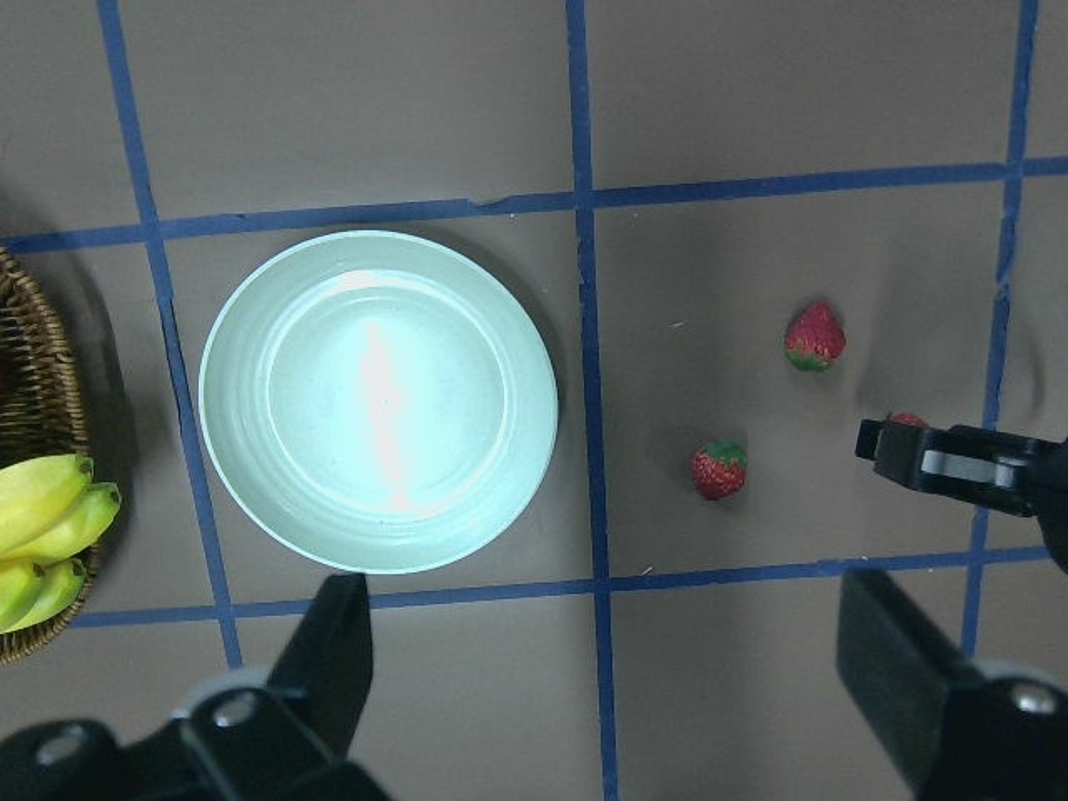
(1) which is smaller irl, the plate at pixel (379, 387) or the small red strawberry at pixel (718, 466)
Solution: The small red strawberry.
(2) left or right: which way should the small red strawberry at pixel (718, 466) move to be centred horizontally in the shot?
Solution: Left.
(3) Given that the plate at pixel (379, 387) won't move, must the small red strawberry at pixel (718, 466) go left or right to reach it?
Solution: Left.
